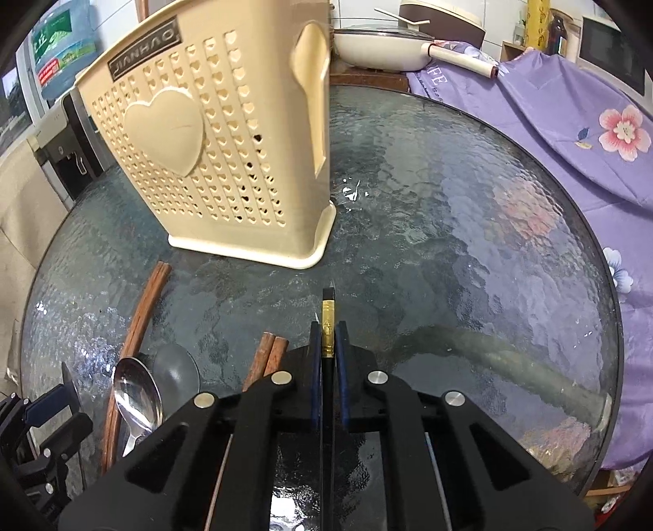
The picture puts the spot at (155, 181) at a depth of 0.13 metres.
From the camera's viewpoint, the farther of the spot at (338, 147) and the spot at (189, 402) is the spot at (338, 147).
The scene depth at the spot at (375, 177) is 0.22 metres.
The camera is separated from the spot at (462, 381) by 0.11 metres.
